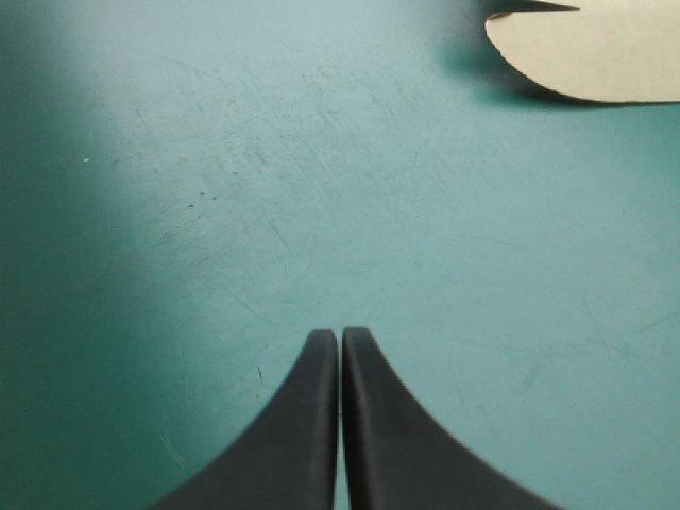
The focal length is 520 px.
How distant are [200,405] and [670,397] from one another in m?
0.240

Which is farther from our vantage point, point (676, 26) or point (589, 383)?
point (676, 26)

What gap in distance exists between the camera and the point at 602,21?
1.541 ft

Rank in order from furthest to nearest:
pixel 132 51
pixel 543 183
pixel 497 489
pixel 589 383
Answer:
pixel 132 51, pixel 543 183, pixel 589 383, pixel 497 489

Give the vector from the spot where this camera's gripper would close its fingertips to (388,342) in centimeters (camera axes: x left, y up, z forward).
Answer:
(-2.7, -3.2, 17.3)

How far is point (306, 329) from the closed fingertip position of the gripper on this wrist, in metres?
0.182

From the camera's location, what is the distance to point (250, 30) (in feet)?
1.739

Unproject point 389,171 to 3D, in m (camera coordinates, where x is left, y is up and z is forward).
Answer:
(-0.039, 0.042, 0.387)

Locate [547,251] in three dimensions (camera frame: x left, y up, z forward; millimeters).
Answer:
(-134, -15, 336)

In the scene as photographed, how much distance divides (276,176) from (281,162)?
0.054 ft

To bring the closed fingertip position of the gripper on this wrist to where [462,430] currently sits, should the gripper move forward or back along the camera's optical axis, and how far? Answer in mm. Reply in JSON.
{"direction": "forward", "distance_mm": 141}

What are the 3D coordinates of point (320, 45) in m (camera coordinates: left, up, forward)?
(0.015, 0.177, 0.509)

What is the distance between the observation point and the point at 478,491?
0.061 metres

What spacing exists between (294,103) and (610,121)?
25.5cm

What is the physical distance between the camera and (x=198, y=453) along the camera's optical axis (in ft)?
0.838

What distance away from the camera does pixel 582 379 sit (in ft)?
0.912

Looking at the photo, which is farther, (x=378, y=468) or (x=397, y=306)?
(x=397, y=306)

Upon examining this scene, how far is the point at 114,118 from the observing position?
434mm

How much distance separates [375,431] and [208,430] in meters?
0.211

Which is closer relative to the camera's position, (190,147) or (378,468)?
(378,468)

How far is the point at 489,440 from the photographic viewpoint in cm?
25.8

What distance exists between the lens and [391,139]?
1.352 feet

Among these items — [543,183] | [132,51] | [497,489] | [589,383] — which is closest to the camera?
[497,489]

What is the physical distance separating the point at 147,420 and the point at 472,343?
175 mm

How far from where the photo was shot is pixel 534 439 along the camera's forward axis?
25.8cm

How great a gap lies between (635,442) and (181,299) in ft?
0.826

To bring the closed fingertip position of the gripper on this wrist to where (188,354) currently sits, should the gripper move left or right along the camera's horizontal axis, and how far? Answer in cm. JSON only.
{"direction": "left", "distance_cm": 8.3}
